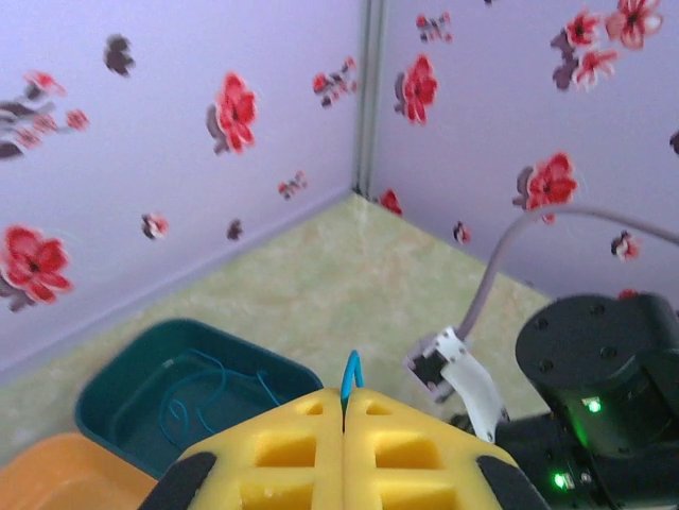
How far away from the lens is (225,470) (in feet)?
0.200

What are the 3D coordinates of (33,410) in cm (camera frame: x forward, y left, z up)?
(48.6, 36.1, -18.3)

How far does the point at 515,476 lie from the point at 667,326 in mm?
166

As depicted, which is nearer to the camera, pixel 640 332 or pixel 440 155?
pixel 640 332

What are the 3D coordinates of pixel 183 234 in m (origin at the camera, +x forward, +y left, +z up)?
(0.651, 0.245, 0.032)

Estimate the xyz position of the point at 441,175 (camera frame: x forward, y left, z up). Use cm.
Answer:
(77.6, -19.1, 14.7)

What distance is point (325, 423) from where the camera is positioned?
7.5cm

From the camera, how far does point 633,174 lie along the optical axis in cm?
55.8

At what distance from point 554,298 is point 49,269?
0.769m

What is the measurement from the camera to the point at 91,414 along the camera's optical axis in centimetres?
43.3

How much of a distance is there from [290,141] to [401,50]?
248mm

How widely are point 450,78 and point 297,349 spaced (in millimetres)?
492

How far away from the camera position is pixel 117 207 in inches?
21.90

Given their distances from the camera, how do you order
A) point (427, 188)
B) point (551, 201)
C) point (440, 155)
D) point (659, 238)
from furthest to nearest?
point (427, 188) > point (440, 155) > point (551, 201) > point (659, 238)

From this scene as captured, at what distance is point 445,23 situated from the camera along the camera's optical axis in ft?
2.111

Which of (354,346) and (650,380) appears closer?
(650,380)

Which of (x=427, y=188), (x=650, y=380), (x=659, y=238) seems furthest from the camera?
(x=427, y=188)

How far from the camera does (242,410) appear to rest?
1.609 ft

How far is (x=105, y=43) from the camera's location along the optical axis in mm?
460

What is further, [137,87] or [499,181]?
[499,181]

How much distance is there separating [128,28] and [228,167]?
23.2 centimetres

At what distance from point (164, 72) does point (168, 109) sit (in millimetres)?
46

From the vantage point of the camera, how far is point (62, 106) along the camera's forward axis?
459mm
